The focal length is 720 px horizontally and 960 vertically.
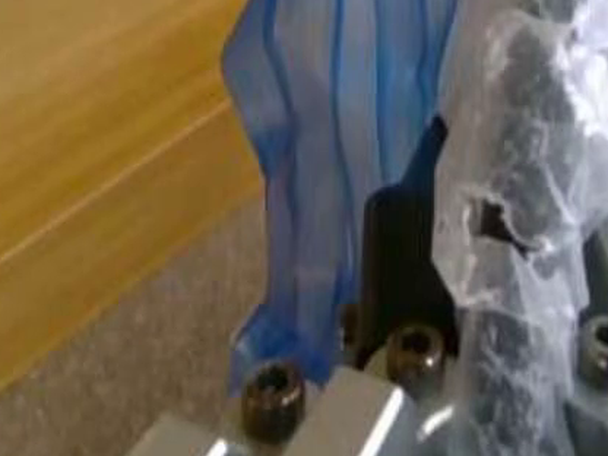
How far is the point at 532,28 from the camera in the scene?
82 mm

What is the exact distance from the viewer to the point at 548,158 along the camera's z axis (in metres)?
0.08

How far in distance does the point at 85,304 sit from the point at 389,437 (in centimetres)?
34.0

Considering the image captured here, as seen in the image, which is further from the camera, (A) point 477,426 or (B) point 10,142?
(B) point 10,142

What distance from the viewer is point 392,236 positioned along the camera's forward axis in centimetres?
11.3

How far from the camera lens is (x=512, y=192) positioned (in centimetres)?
8.5

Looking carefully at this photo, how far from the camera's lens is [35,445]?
381 millimetres

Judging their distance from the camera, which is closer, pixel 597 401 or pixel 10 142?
pixel 597 401

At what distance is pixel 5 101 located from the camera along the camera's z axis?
38.1cm

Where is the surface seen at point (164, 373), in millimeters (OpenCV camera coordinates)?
(-74, 58, 404)

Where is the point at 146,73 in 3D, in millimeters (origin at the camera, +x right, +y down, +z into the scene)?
(-85, -64, 403)

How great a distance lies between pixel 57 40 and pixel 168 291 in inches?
4.70

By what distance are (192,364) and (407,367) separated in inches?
12.81

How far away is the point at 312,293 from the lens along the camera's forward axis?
184 mm

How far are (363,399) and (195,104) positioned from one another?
0.33 m

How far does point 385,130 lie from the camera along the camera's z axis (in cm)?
15.2

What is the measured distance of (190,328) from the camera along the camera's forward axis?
1.369 feet

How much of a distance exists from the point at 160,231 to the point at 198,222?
0.03m

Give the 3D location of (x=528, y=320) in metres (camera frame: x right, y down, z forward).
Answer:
(0.028, 0.009, 0.088)

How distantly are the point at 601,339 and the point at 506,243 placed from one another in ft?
0.06
